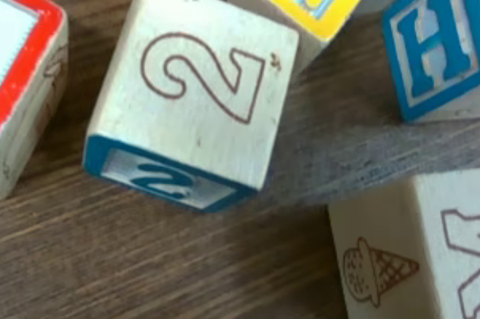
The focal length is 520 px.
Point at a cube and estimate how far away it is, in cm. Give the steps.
Location: (188, 108)
Edge pixels: (108, 70), (276, 128)
Size in the image = √((276 - 108)² + (128 - 70)²) = 178 px
True size ≈ 3.0 cm
Distance from the camera = focal length × true size / size in the image = 520 × 3.0 / 178 = 8.8 cm
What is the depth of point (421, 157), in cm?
12.9
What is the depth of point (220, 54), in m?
0.09
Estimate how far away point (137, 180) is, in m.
0.10
